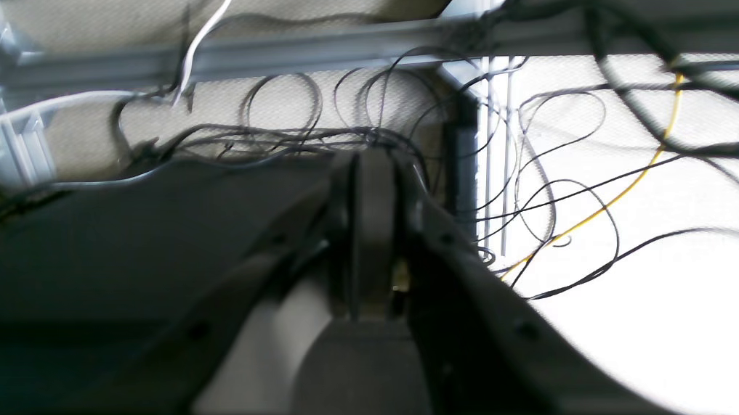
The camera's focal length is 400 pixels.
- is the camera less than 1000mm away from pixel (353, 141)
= yep
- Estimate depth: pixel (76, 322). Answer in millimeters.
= 260
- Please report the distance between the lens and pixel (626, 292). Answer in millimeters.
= 659
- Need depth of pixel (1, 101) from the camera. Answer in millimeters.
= 665
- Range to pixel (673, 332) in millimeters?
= 672
